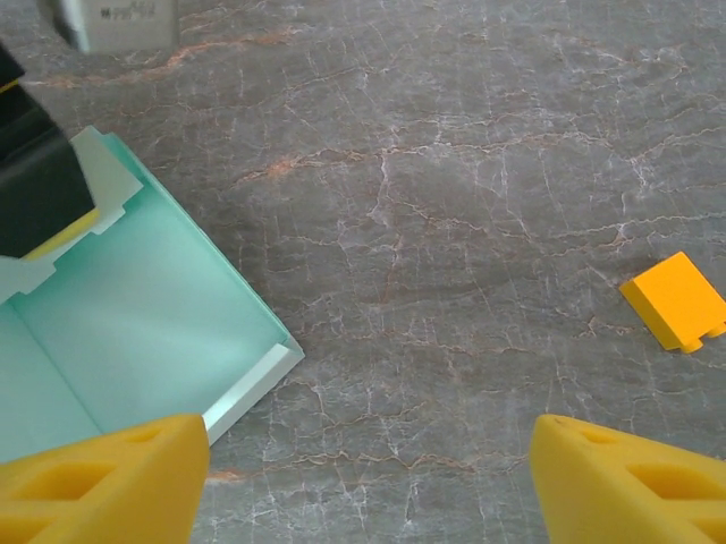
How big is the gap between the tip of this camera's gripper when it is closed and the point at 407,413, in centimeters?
13.2

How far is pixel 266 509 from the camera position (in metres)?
0.21

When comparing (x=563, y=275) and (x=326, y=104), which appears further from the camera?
(x=326, y=104)

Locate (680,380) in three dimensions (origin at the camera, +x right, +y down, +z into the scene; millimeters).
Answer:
(156, 56, 219)

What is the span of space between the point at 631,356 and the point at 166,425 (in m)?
0.22

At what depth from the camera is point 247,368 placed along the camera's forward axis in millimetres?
226

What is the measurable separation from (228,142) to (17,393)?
0.17 metres

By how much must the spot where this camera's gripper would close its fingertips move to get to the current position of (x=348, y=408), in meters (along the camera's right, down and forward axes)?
(-0.010, 0.035, 0.127)

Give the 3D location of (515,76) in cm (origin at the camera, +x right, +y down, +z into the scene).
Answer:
(9.4, -12.1, 27.9)

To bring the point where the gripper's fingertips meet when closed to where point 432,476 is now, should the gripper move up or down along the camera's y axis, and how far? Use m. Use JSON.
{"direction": "down", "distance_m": 0.064}

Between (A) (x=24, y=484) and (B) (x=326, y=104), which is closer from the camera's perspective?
(A) (x=24, y=484)

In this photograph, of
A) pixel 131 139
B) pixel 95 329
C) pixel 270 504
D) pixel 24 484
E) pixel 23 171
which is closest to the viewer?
pixel 24 484

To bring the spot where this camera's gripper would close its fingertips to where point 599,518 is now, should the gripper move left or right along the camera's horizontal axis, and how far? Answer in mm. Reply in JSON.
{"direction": "right", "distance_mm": 35}

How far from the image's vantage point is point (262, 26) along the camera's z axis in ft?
0.98

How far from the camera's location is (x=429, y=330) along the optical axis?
9.10 inches

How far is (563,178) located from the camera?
255 millimetres

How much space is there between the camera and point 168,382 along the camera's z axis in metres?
0.23

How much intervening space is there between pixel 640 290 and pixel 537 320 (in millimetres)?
51

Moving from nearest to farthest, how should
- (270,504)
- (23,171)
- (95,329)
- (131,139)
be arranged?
1. (23,171)
2. (270,504)
3. (95,329)
4. (131,139)

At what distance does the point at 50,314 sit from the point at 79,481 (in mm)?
209

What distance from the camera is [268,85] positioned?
28.3 cm

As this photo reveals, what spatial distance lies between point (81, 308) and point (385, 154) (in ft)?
0.63

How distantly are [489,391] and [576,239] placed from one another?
0.10 metres

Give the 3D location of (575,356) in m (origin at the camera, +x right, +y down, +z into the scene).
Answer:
(0.106, 0.045, 0.224)

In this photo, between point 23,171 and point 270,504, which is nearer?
point 23,171

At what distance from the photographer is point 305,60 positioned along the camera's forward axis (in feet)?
0.95

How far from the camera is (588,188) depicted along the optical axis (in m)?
0.25
